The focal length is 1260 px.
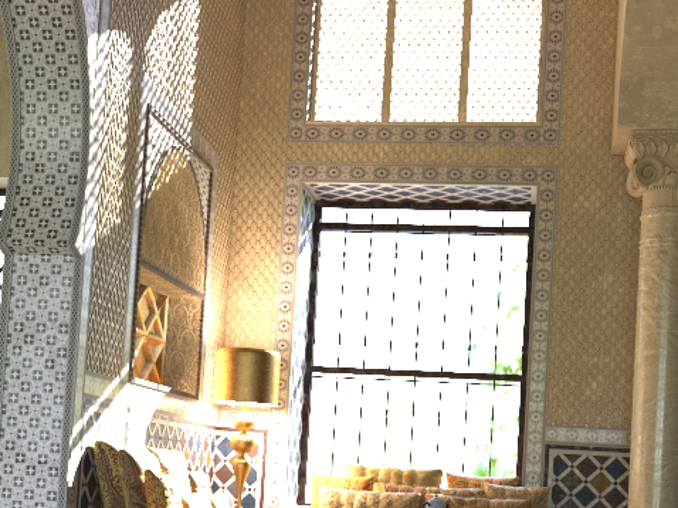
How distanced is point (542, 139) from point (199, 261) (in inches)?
171

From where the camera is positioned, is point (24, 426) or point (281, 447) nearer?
point (24, 426)

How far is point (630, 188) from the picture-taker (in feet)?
47.8

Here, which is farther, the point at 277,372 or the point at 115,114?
the point at 277,372

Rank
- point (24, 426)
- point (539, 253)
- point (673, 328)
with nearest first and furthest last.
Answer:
point (24, 426)
point (673, 328)
point (539, 253)

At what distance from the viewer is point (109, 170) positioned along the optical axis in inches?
440

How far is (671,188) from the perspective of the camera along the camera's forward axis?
1390 centimetres

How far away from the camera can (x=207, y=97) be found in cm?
1435

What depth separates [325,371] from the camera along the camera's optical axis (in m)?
16.0

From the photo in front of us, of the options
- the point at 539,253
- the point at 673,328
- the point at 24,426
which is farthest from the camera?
the point at 539,253

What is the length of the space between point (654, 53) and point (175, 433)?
6.51 meters

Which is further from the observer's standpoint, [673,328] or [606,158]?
[606,158]

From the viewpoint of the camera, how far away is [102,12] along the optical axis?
36.0 feet

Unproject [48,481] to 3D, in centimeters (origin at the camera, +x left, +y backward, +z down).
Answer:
(239, -1014, 187)

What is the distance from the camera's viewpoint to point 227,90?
15.2m

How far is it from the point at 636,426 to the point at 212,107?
5.93 metres

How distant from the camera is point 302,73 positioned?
1577cm

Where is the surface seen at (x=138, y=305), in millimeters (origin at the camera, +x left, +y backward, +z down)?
(2046, -12780, 527)

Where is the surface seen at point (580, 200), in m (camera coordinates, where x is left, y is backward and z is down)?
(-2.82, -14.96, -0.60)

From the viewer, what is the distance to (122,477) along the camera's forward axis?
1065 cm

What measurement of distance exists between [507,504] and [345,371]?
3123 mm

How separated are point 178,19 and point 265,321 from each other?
3877 mm

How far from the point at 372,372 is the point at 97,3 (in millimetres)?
6671
